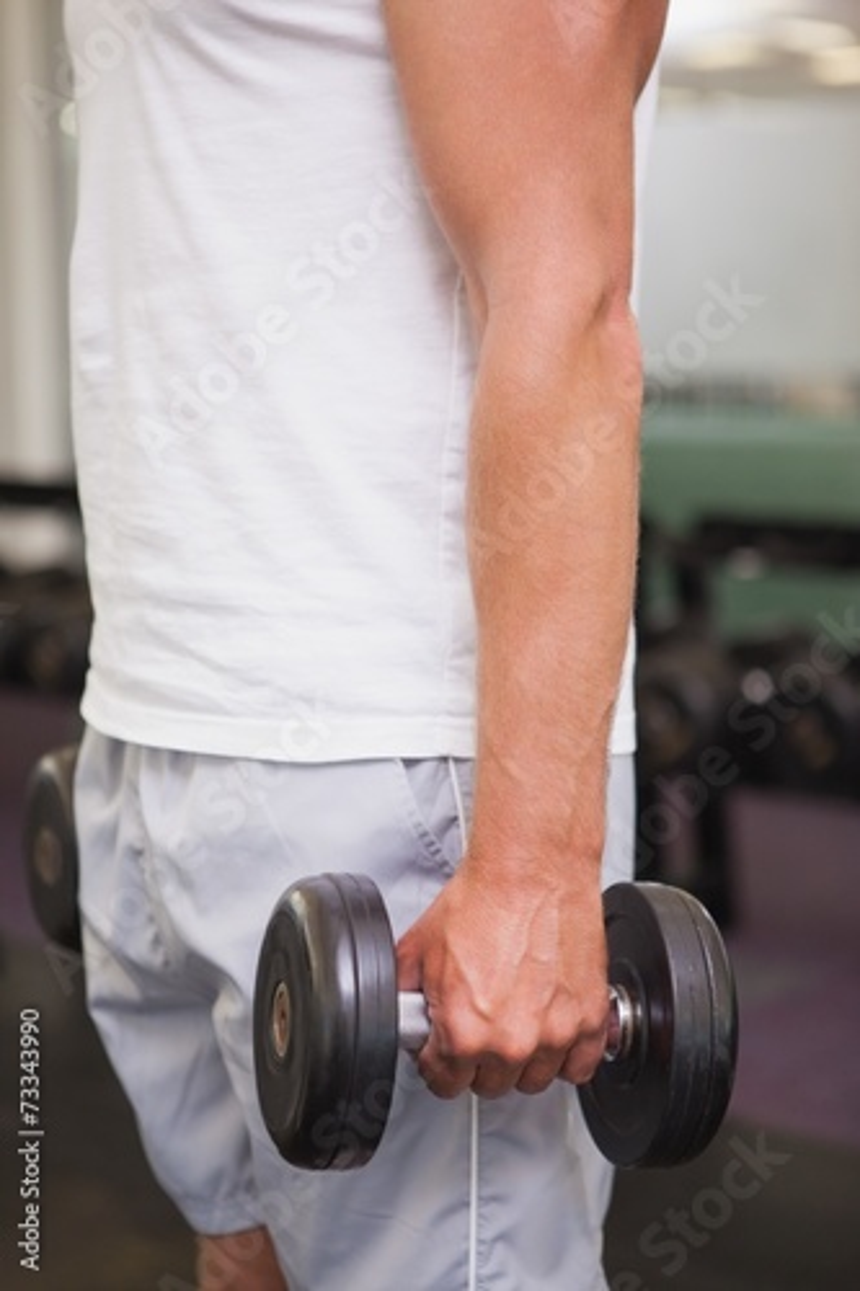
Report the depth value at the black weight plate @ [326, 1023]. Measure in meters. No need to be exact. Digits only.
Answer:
1.4
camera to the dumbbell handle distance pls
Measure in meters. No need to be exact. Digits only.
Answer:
1.4
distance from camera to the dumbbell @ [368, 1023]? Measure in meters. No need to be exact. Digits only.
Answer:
1.4
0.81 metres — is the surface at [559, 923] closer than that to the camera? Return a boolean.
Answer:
False
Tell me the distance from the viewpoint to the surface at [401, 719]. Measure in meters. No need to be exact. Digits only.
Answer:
1.4
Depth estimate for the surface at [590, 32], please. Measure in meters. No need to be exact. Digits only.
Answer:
1.4
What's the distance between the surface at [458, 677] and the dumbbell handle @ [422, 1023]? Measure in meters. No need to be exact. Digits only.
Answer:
0.2
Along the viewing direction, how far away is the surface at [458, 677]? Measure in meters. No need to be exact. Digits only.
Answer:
1.4
